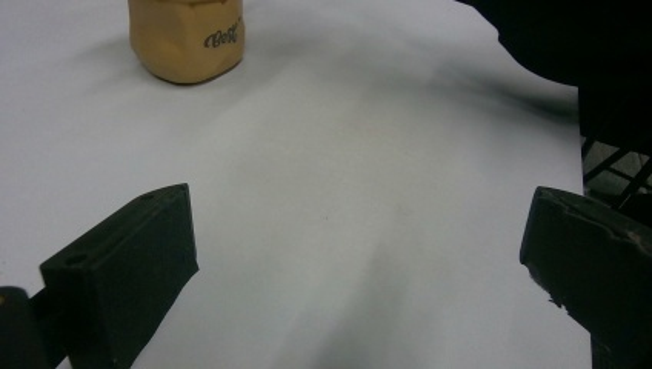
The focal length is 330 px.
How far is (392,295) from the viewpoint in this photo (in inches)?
6.55

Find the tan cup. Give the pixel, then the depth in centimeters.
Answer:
[185, 39], 22.4 centimeters

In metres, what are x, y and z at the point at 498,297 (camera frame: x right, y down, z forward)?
(0.091, 0.059, 0.175)

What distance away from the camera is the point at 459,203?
21.6 cm

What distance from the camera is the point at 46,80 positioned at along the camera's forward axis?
0.758 ft

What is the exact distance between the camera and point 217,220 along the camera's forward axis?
0.18 metres

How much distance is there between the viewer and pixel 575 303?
0.07 metres

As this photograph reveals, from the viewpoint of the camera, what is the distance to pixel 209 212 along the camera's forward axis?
0.18 m

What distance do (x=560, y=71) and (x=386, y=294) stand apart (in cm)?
23.7

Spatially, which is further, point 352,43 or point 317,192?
point 352,43

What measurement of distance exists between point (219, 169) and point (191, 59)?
3.55 inches

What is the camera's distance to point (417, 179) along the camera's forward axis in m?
0.23

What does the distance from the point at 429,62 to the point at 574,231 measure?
305 millimetres

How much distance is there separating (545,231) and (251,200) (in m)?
0.15

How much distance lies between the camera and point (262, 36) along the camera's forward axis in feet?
1.05

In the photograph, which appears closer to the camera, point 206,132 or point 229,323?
point 229,323

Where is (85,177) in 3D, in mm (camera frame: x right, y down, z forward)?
(-133, -4, 184)

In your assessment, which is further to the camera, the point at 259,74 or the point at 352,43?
the point at 352,43
